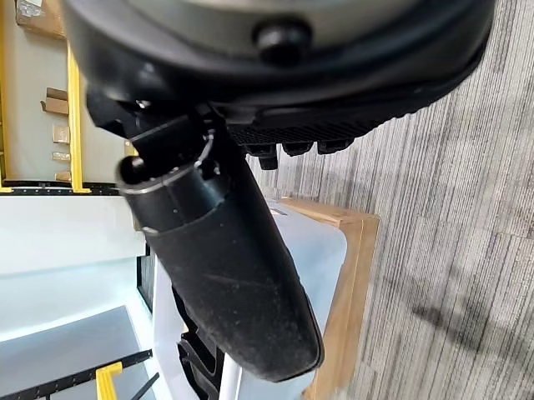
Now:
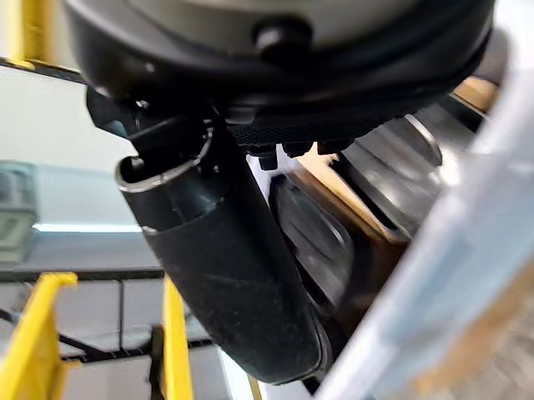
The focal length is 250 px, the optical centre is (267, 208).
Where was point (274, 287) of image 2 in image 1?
on the gripper
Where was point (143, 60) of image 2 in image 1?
on the gripper
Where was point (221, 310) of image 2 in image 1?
on the gripper
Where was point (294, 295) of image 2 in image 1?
on the gripper
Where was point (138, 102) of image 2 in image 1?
on the gripper
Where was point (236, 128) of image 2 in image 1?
on the gripper
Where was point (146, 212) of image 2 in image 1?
on the gripper
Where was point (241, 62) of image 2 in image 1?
on the gripper
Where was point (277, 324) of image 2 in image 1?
on the gripper
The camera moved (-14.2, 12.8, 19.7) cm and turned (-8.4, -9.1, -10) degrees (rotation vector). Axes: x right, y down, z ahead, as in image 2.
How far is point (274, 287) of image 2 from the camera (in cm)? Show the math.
In image 1: it moves with the camera, so can't triangulate
Depth by eye ≈ 7.1 cm
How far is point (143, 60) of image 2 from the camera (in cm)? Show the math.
In image 1: it moves with the camera, so can't triangulate
Depth by eye ≈ 4.6 cm
